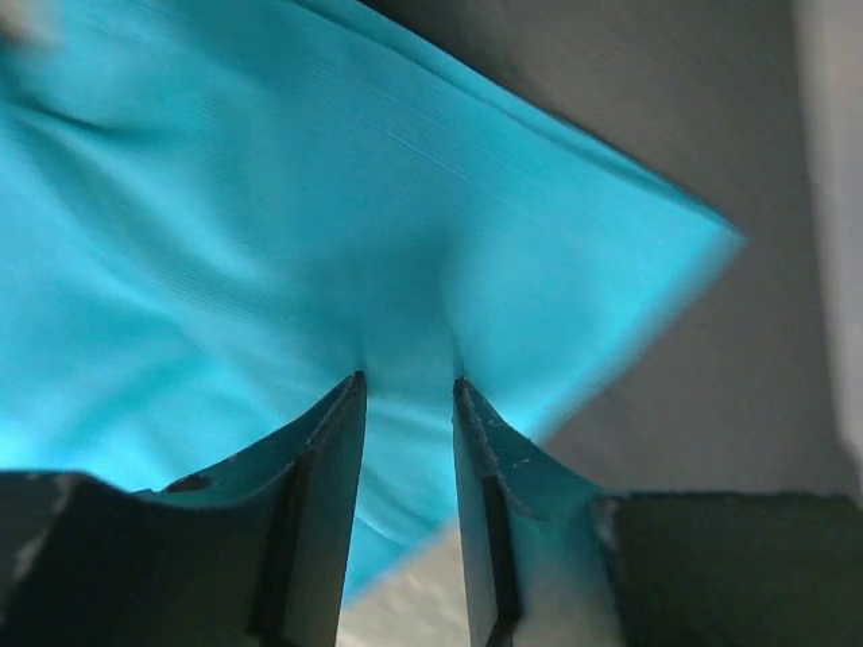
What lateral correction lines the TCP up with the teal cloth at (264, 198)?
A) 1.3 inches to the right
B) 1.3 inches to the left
B
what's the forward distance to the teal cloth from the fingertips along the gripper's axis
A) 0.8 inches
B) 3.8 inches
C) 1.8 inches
A
